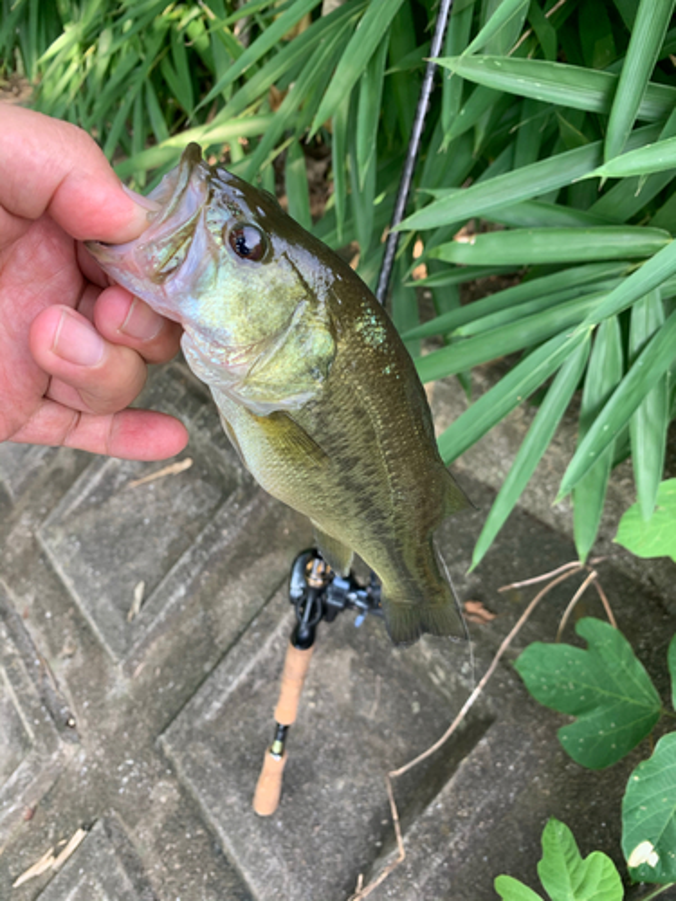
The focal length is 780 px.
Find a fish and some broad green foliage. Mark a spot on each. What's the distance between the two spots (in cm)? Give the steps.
Fish: at (303, 379), depth: about 37.0 cm
Broad green foliage: at (593, 692), depth: about 50.0 cm
Gap in the image plane: about 26.2 cm
Depth gap = 50.0 - 37.0 = 13.0 cm
Total distance = sqrt(gap in the image plane^2 + depth gap^2) = sqrt(26.2^2 + 13.0^2) = 29.2 cm
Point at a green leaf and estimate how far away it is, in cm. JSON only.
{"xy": [518, 184], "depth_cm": 44.3}
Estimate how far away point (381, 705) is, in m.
0.61
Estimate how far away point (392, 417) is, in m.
0.38
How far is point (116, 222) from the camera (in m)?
0.34
